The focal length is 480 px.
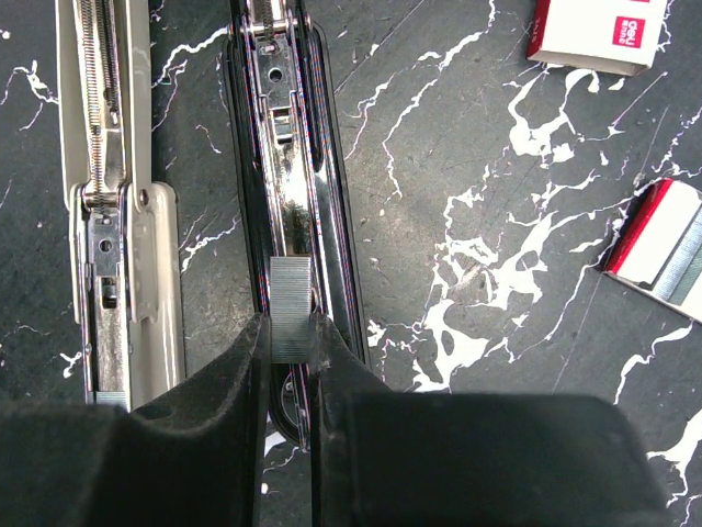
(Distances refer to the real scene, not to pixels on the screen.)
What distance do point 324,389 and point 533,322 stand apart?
126 mm

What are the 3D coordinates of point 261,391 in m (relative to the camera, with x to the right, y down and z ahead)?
(-0.020, 0.028, 0.104)

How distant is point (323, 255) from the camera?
15.5 centimetres

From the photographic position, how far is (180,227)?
176 millimetres

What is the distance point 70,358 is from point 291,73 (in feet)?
0.452

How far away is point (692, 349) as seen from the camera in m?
0.192

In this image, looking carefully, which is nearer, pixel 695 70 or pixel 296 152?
pixel 296 152

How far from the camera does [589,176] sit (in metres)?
0.183

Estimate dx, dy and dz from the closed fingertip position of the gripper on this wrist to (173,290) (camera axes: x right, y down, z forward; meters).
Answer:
(-0.047, -0.009, 0.025)

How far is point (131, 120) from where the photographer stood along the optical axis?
6.05 inches

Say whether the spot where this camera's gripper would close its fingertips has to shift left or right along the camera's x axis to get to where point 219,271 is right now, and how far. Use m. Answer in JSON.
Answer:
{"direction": "left", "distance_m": 0.031}

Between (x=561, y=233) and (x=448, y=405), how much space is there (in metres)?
0.167

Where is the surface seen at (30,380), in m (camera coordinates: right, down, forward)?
(-0.128, 0.047, 0.179)

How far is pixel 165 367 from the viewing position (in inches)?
6.75

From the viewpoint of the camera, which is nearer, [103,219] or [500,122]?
[103,219]

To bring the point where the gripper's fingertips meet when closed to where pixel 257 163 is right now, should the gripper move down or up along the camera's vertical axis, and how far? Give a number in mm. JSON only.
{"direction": "up", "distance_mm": 51}

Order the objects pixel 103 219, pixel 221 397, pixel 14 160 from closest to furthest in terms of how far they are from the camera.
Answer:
1. pixel 221 397
2. pixel 103 219
3. pixel 14 160

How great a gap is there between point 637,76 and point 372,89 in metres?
0.096

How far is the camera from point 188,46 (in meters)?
0.170

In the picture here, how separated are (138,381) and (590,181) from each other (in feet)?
0.587

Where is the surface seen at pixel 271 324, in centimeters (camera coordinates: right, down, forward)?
(-2.5, 1.9, 14.4)

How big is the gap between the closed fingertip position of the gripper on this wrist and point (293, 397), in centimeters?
4.5

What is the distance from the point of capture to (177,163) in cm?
17.4

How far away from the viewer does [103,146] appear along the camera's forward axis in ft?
0.494

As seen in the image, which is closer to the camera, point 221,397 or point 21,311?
point 221,397

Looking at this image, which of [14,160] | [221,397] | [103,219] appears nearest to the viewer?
[221,397]

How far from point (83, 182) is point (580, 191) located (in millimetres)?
176
